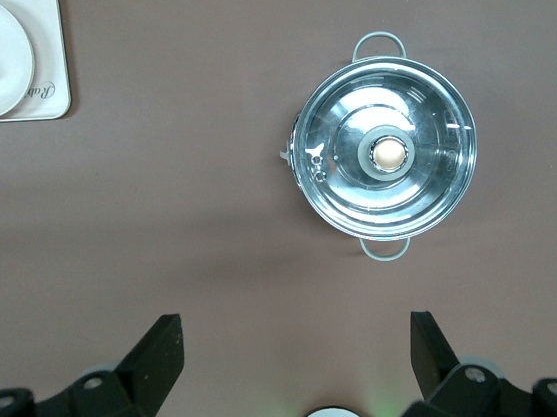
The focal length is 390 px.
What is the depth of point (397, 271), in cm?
66.5
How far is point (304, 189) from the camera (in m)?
0.527
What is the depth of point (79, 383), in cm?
10.3
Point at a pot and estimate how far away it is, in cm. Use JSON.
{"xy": [378, 154], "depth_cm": 45.7}
